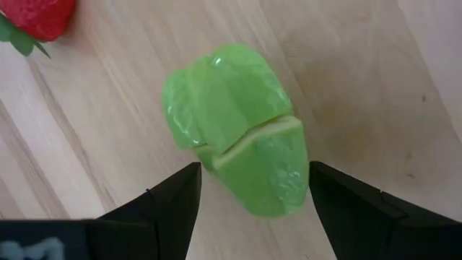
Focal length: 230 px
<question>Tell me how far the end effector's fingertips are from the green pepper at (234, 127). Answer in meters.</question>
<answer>0.033 m</answer>
